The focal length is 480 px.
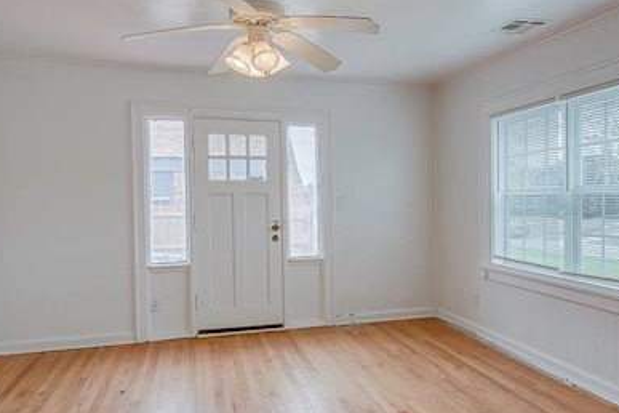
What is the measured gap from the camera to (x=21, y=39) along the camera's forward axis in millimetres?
3649

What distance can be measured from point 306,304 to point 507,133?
248 cm

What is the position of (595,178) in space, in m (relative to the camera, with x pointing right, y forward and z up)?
(1.90, 3.10, 0.19)

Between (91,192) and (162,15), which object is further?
(91,192)

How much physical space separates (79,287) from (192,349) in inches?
44.4

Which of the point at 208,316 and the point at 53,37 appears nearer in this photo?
the point at 53,37

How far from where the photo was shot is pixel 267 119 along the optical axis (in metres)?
4.68

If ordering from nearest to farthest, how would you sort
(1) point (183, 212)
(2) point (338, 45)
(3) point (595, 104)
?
(3) point (595, 104), (2) point (338, 45), (1) point (183, 212)

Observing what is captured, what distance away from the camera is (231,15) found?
2.40 metres

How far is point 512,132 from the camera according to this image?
3945 millimetres

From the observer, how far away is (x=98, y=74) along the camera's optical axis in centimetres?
430

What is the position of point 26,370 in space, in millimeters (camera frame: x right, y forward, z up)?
(-2119, 3773, -1233)

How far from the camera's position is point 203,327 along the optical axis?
4594 mm

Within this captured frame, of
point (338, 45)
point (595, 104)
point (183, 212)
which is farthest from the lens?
point (183, 212)

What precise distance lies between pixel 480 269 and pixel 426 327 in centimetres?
82

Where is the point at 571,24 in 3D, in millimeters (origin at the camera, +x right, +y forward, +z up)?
(1778, 3177, 1228)

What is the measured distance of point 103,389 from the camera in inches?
132

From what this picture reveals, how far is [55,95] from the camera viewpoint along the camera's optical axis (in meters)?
4.21

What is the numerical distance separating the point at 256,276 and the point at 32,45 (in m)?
2.63

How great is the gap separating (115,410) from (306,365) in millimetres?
1351

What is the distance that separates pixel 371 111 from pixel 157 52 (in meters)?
2.12

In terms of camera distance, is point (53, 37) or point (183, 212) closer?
point (53, 37)

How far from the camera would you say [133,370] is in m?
3.71
